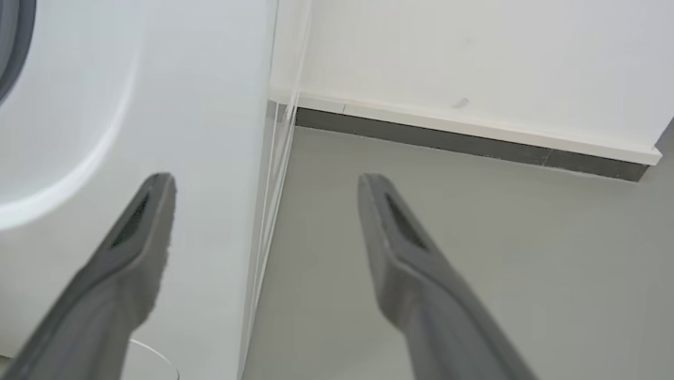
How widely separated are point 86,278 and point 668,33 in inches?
37.86

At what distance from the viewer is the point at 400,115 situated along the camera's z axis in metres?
0.92

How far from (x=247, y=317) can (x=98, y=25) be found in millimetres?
265

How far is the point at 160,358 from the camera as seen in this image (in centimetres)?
42.5

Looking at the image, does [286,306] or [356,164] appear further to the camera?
[356,164]

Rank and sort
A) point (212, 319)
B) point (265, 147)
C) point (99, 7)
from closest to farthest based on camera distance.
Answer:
1. point (99, 7)
2. point (265, 147)
3. point (212, 319)

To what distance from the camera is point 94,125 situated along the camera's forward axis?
268 mm

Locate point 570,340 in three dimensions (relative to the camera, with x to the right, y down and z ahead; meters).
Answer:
(0.307, 0.199, 0.681)

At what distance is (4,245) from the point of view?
32.8 centimetres

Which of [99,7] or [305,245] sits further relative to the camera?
[305,245]

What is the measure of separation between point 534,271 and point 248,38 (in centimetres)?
67.5

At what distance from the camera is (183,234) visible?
30.6cm

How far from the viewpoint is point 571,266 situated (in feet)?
2.59

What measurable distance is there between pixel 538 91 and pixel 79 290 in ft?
3.01

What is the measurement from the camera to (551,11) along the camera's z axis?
789 millimetres

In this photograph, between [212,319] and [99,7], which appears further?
[212,319]

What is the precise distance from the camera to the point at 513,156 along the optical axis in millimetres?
962

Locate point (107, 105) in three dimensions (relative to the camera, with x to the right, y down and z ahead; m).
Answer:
(-0.136, -0.050, 0.255)

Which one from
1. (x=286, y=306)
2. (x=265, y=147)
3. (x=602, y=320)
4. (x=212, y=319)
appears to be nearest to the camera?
(x=265, y=147)

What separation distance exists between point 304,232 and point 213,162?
0.48 metres

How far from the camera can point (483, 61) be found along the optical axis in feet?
2.79

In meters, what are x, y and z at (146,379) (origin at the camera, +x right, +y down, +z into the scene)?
(-0.196, 0.196, 0.459)
